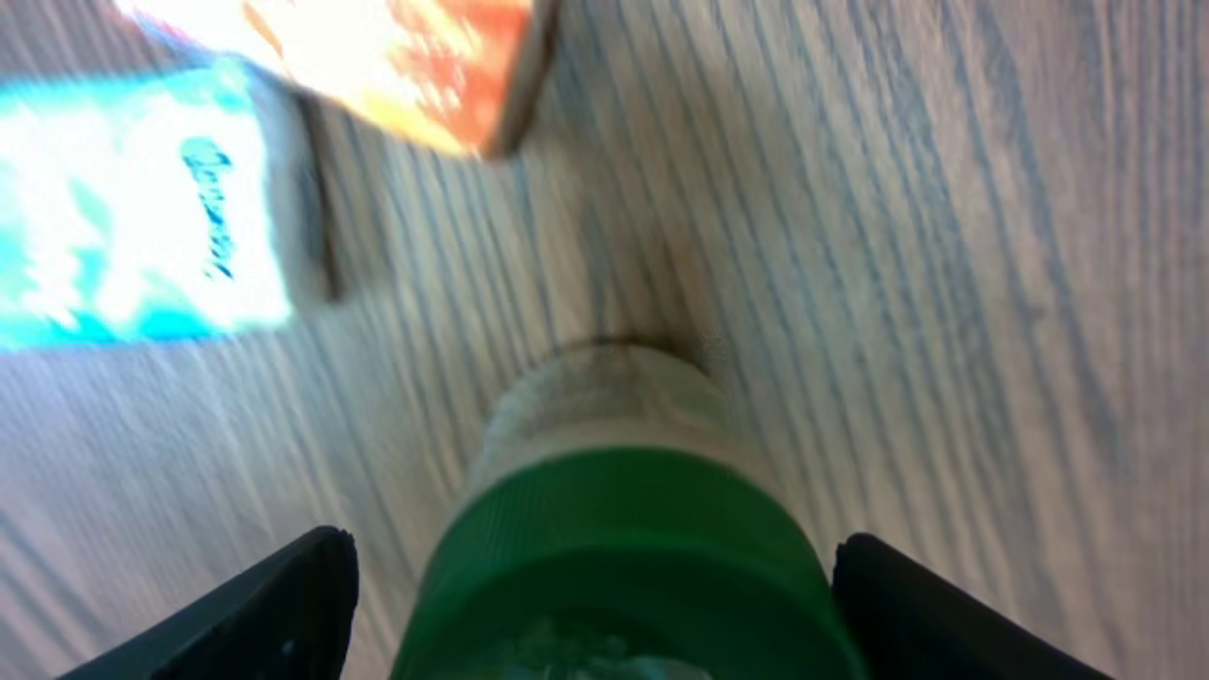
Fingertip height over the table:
64 millimetres
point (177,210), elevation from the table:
28 millimetres
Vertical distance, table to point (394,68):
28 millimetres
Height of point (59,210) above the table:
28 millimetres
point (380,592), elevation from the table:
0 millimetres
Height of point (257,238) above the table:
25 millimetres
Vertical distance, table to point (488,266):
0 millimetres
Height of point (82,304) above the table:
28 millimetres
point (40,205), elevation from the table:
28 millimetres
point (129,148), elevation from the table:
28 millimetres
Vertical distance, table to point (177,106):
27 millimetres
